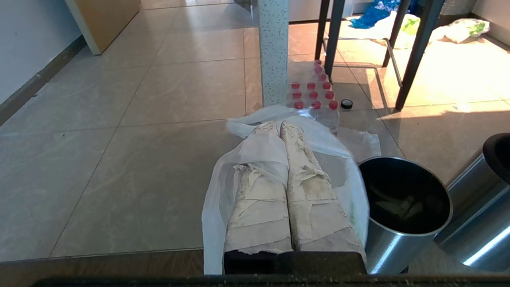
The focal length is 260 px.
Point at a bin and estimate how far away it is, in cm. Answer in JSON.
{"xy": [409, 202], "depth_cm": 61.8}
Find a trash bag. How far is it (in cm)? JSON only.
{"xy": [372, 15], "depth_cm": 194.0}
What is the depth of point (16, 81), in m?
1.381
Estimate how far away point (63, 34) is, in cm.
175.8
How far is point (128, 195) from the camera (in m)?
0.929
